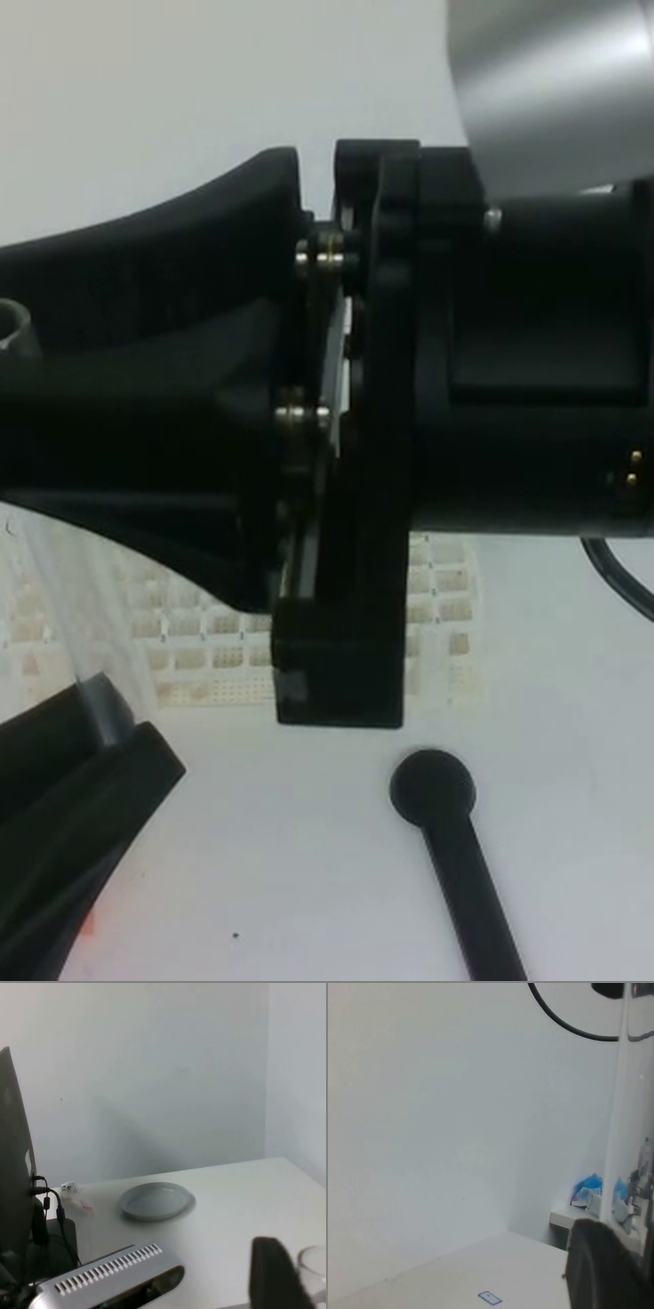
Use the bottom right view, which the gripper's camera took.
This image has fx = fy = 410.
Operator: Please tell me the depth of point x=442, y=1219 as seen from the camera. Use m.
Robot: 0.642 metres
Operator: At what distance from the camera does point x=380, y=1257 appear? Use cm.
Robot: 55.6 centimetres
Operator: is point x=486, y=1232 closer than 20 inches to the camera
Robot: no
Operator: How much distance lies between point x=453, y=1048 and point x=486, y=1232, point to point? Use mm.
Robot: 337 millimetres
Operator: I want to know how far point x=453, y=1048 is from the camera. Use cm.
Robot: 59.4 centimetres
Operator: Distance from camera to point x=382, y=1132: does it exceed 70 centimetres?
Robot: no
